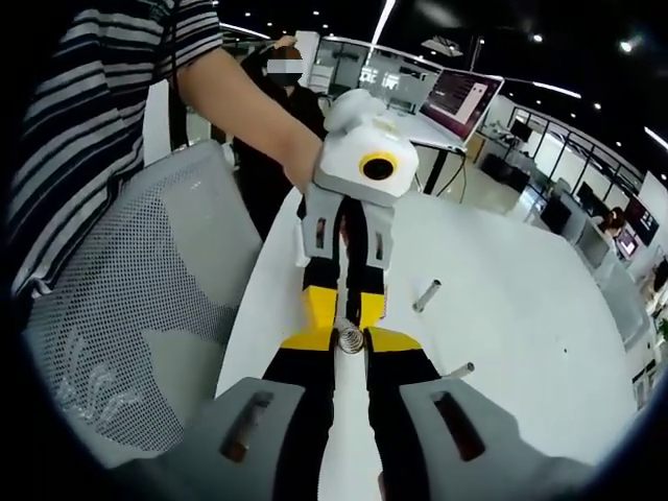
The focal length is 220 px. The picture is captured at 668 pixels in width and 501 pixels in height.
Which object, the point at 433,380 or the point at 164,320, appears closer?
the point at 433,380

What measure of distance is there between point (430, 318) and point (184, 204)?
353mm

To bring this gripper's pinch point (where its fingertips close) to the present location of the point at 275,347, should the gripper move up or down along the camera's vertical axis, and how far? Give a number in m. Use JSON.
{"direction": "down", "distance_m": 0.057}

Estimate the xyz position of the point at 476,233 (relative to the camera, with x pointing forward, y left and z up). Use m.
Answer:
(0.538, -0.372, 0.019)

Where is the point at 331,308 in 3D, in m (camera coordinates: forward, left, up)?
(0.148, 0.008, -0.047)

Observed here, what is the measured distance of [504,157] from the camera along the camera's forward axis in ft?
11.830

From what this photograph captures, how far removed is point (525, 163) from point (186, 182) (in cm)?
556.6

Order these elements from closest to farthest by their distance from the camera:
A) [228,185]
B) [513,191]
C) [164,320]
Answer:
1. [164,320]
2. [228,185]
3. [513,191]

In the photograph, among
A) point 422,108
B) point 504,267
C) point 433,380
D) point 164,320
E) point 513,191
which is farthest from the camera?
point 513,191

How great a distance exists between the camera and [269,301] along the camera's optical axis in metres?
0.265

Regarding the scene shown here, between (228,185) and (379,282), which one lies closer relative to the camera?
(379,282)

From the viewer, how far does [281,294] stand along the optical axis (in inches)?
10.92

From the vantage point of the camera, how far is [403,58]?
12.149 ft

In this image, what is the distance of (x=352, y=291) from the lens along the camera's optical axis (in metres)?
0.178

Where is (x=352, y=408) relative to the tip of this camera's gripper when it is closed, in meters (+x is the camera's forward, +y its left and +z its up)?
(0.053, -0.005, -0.111)

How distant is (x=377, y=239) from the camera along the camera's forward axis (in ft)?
0.608

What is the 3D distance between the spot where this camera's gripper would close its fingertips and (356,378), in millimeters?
122

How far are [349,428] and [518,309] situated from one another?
401 millimetres

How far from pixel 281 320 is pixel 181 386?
0.152 meters

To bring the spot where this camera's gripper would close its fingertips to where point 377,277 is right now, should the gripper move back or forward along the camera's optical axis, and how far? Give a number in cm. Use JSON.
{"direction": "forward", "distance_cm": 4.8}

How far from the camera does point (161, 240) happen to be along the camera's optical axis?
6.54 inches

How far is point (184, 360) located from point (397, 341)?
0.225 meters

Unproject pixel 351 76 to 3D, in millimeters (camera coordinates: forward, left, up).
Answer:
(4103, -190, 3775)

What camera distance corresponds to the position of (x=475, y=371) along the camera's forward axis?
226mm

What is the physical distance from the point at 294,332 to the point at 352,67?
555.1cm

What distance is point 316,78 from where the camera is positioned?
4.132m

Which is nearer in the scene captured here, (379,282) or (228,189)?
(379,282)
